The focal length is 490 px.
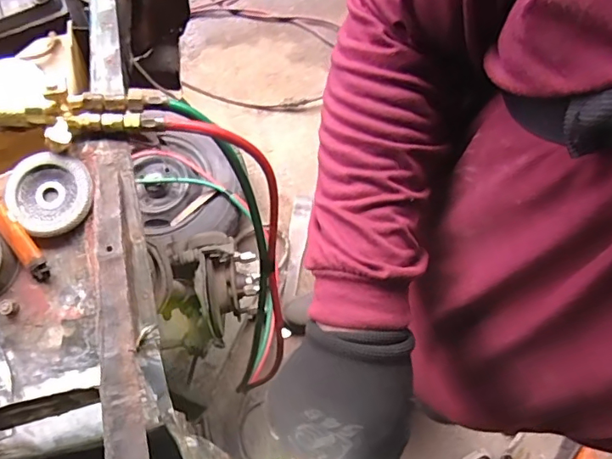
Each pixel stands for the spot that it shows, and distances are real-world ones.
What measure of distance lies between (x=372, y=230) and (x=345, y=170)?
4.8 cm

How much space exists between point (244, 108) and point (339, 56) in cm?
147.0

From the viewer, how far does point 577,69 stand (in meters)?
0.23

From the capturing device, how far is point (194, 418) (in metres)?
1.33

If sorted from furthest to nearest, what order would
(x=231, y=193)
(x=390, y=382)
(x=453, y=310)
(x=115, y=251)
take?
(x=231, y=193) > (x=115, y=251) > (x=453, y=310) > (x=390, y=382)

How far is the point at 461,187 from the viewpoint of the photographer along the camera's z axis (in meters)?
0.36

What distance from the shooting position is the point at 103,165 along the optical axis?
18.72 inches

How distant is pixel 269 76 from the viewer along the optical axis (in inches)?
72.65

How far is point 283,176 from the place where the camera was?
64.76 inches

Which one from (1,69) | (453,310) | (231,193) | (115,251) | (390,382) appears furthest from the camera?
(231,193)

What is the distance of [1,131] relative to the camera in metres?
0.49

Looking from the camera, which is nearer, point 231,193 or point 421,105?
point 421,105

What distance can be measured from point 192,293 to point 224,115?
91.2 cm

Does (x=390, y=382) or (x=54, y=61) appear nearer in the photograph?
(x=390, y=382)

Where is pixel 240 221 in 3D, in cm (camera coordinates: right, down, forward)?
(-19.8, -2.5, 148.4)

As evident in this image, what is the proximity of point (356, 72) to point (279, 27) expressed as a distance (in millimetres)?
1747

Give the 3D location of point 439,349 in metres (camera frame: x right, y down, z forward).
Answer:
(0.117, 0.106, 0.437)

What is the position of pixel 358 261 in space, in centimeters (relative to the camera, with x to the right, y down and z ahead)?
(3.6, 2.2, 34.1)

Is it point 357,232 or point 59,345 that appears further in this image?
point 59,345

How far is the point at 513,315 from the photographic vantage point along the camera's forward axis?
1.113ft

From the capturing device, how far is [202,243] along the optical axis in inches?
39.08

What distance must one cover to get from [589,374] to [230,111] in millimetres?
1616

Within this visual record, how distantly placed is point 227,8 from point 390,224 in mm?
1896
